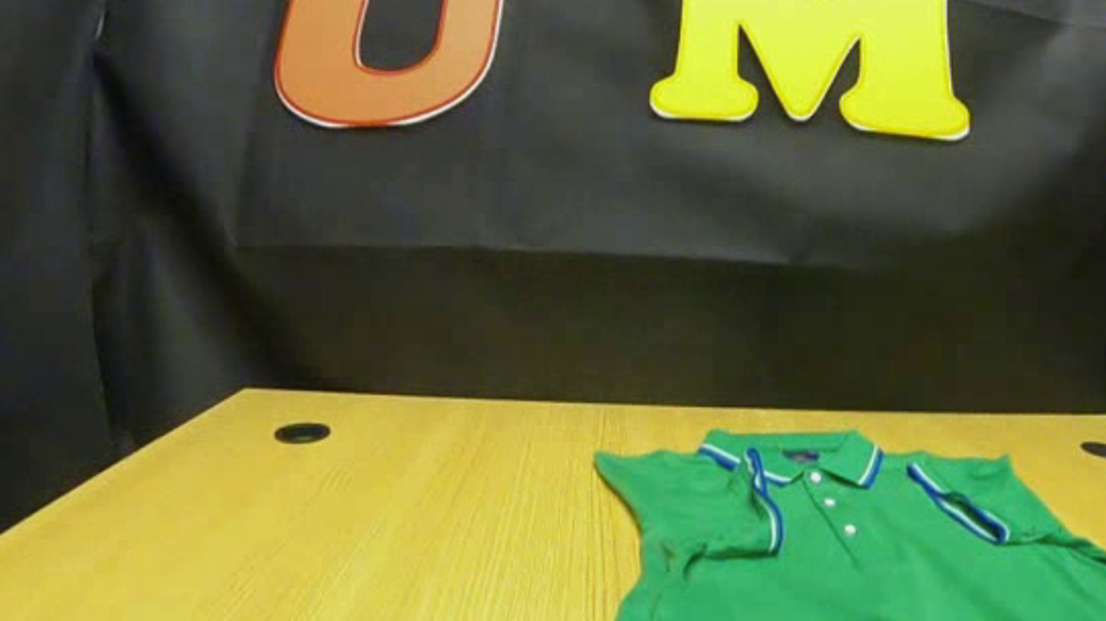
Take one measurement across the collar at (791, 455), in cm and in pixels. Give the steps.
True size ≈ 16.1 cm
Opposite edges: (699, 451), (882, 460)
Size in pixels = √((882 - 699)² + (460 - 451)²) = 183 px
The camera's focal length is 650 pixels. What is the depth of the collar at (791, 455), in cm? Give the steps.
Distance = focal length × true size / size in pixels = 650 × 16.1 / 183 = 57.2 cm
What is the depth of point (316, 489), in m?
0.45
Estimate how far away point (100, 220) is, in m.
0.58
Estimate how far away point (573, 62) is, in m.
0.61
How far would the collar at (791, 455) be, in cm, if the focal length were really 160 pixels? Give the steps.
Distance = focal length × true size / size in pixels = 160 × 16.1 / 183 = 14.1 cm
